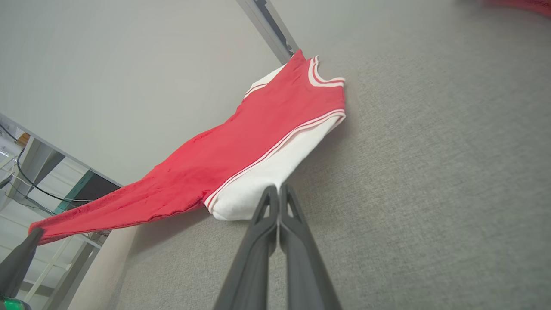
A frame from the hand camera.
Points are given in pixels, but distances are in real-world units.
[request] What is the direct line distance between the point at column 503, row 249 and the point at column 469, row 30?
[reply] 0.18 m
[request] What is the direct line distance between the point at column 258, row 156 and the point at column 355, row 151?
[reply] 0.10 m
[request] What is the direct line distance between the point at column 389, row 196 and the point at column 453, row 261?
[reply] 0.04 m
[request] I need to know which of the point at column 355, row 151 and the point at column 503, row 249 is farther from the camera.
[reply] The point at column 355, row 151
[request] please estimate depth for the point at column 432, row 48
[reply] 0.18 m
